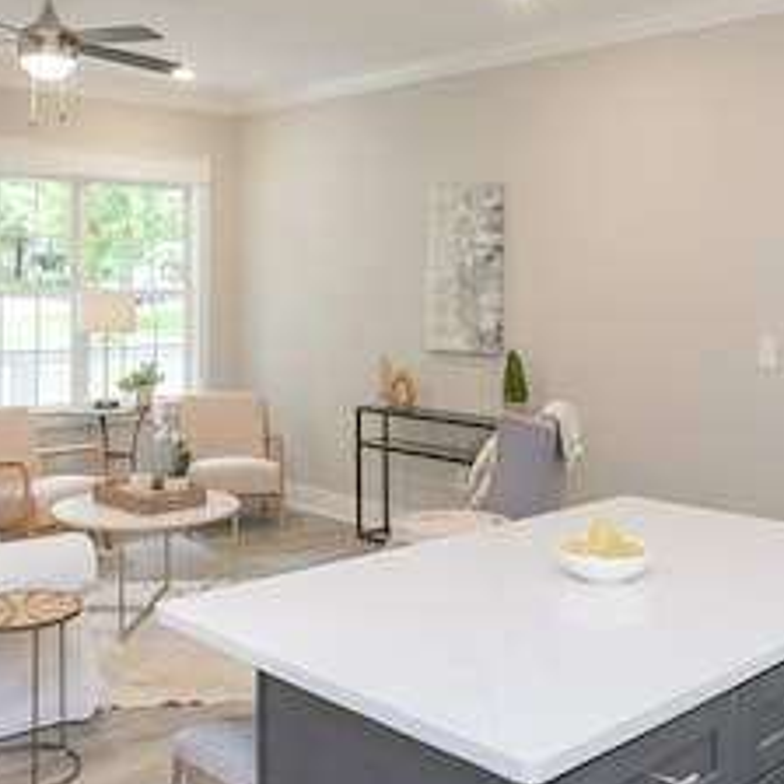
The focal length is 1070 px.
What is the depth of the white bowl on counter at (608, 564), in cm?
207.4
